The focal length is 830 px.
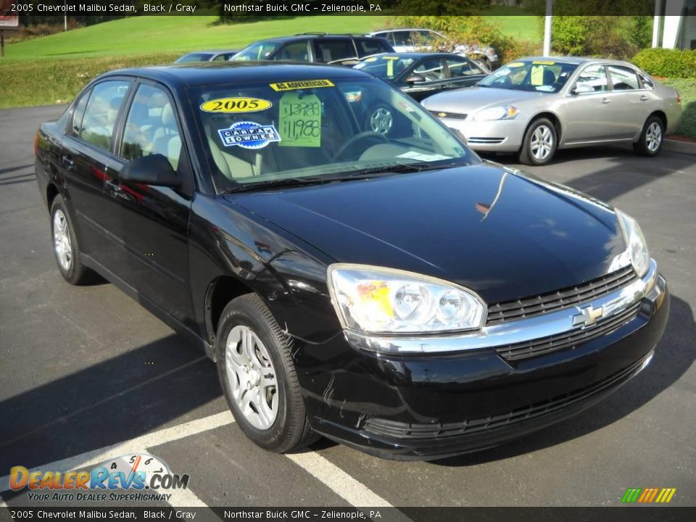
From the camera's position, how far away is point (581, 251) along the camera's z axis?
3.63m

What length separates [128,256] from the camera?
4953mm

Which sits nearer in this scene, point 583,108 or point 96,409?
point 96,409

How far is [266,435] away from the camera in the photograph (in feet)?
12.2

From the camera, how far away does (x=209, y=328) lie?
4.17 metres

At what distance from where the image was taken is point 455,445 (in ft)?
10.6

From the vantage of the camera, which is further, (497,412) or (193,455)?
(193,455)

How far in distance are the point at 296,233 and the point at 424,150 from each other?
154 cm

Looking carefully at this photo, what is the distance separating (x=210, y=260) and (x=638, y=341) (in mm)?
1990

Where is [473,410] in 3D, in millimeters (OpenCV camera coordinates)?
(482, 574, 3180)

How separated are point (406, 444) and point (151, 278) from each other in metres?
2.10

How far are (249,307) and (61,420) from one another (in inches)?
50.8

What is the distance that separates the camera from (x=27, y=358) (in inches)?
198

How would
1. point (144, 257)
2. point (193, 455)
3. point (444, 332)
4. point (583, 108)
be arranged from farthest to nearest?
point (583, 108)
point (144, 257)
point (193, 455)
point (444, 332)

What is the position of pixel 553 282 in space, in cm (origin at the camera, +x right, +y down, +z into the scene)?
(84, 9, 339)

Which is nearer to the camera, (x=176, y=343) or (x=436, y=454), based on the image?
(x=436, y=454)

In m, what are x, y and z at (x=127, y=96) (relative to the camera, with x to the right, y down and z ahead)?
(-1.37, -1.03, 5.18)

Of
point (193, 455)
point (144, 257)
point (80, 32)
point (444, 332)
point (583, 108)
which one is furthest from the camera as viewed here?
point (80, 32)

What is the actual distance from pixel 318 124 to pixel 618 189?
20.0 feet

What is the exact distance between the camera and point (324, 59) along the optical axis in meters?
17.5

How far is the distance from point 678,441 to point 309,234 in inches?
77.4

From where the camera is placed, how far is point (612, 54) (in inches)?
1166

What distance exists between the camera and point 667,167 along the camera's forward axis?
11.4 meters
